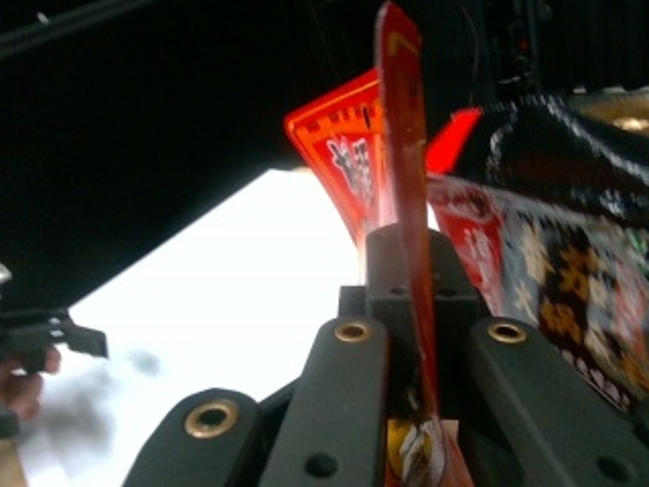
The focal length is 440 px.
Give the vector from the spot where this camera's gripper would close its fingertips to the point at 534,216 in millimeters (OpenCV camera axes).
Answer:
(64, -17, 55)

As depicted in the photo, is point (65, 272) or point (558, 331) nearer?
point (558, 331)

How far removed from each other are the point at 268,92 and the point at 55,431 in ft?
4.237

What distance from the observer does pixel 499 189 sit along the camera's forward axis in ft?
0.537

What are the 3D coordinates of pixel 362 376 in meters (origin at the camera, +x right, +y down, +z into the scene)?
(0.005, 0.019, 0.063)

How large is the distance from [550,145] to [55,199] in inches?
49.41

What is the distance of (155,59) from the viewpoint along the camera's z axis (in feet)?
4.111

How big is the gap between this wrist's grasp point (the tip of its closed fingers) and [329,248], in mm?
425

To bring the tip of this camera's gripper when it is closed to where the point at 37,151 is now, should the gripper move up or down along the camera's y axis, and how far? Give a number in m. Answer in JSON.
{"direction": "up", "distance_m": 0.228}

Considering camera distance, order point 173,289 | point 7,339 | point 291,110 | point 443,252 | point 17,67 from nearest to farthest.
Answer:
1. point 443,252
2. point 7,339
3. point 173,289
4. point 17,67
5. point 291,110

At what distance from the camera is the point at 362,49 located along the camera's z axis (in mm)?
1534

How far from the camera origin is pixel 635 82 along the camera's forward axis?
1.792 metres

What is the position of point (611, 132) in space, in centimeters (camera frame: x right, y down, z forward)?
(7.9, -3.1, 11.5)

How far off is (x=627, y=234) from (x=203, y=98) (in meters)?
1.404

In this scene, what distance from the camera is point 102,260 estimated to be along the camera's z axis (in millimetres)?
1238

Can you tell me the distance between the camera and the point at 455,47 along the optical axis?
4.691 ft

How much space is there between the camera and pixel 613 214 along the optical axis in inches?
4.42

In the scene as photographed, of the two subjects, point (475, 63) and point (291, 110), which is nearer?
point (475, 63)

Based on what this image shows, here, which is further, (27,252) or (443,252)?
(27,252)

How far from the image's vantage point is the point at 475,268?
0.761 feet

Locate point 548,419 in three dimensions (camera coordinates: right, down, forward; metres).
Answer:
(0.027, 0.021, 0.052)

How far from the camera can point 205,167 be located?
1417mm

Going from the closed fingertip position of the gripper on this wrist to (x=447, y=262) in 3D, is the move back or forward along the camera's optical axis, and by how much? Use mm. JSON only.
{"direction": "back", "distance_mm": 21}

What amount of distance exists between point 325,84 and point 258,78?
0.278 metres

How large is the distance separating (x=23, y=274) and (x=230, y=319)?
2.917ft

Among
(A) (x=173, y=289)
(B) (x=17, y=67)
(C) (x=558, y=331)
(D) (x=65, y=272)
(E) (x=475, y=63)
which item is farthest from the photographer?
(E) (x=475, y=63)

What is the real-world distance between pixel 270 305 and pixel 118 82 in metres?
0.990
